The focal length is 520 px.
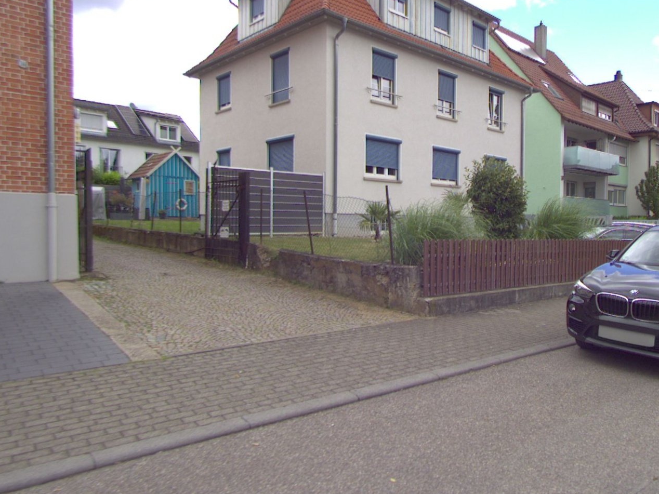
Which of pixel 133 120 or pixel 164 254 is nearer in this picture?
pixel 164 254

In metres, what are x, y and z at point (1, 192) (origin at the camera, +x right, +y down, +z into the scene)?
(-5.29, -0.86, 9.06)

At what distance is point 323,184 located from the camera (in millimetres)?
15837

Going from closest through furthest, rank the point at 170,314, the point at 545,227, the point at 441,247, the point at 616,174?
the point at 170,314
the point at 441,247
the point at 545,227
the point at 616,174

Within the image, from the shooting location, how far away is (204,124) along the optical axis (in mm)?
22236

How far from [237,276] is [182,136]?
134 ft

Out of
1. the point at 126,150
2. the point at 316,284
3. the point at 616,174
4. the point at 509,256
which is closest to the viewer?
the point at 509,256

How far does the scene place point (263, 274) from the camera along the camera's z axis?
11.1 metres

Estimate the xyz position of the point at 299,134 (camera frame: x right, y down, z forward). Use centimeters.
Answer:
(-96, -355, 1694)

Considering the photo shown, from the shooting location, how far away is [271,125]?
1825 centimetres

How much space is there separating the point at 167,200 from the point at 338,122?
17.1 metres

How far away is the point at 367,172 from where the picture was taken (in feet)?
56.1

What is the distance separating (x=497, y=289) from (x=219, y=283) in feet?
16.7

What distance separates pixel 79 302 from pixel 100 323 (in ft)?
4.52

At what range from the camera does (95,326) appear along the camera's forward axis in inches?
252

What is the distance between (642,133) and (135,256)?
34.2 metres

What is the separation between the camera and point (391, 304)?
833 centimetres

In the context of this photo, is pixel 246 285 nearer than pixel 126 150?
Yes

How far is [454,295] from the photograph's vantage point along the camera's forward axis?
8082mm

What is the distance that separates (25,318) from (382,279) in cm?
487

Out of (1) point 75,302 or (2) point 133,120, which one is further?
(2) point 133,120

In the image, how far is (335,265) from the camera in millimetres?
9308

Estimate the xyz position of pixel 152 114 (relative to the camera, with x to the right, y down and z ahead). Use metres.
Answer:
(-15.88, -11.65, 48.66)
